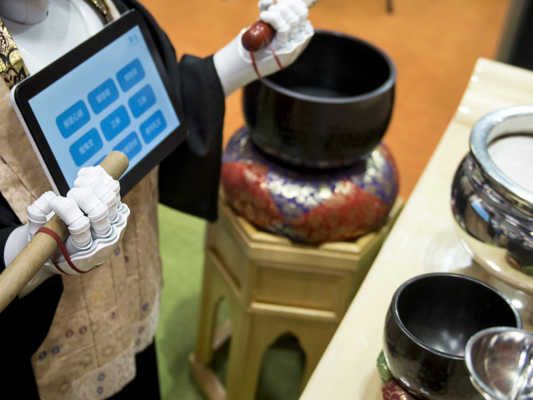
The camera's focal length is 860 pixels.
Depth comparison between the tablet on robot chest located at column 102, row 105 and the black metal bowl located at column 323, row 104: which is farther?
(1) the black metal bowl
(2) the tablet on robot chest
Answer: 1
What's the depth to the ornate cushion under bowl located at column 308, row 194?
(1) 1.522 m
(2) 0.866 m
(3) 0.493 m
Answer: 1
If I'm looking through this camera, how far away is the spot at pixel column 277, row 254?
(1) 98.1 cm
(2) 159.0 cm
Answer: 2
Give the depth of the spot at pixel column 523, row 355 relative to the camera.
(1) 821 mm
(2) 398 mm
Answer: 1
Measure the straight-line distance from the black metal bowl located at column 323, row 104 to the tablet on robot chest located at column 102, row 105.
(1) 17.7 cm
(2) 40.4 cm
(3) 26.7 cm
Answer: 2
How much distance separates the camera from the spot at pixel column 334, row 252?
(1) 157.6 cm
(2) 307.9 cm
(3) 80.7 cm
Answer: 1
